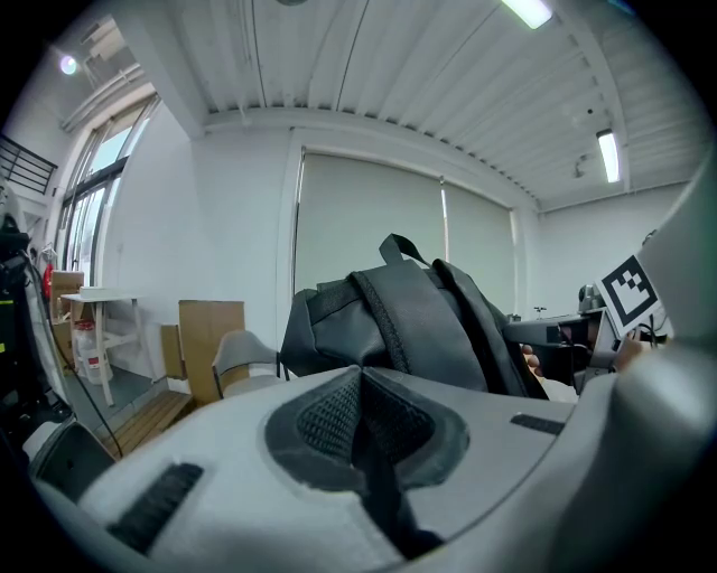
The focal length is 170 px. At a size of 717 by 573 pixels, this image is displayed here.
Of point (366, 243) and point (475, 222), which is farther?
point (475, 222)

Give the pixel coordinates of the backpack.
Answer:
(403,319)

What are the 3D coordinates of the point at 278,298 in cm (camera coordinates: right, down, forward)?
(-66.0, 10.2, 127.8)

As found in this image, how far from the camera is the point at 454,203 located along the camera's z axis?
1910 mm

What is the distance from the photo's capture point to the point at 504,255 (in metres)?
2.082

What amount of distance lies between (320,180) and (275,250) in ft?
3.008

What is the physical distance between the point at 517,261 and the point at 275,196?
3.372 meters

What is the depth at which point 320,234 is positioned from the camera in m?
1.599

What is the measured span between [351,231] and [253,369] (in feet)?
5.201

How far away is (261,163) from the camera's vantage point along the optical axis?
130.9 centimetres

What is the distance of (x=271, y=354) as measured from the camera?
1.177m

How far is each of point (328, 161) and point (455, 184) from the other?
5.354 ft

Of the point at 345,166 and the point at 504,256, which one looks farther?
the point at 504,256

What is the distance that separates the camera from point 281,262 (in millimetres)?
1297

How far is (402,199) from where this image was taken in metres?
1.771

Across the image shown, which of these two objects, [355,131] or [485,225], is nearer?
[355,131]

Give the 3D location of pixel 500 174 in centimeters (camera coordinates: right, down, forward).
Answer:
(223.4, -179.2, 195.0)

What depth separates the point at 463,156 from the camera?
5.852 ft
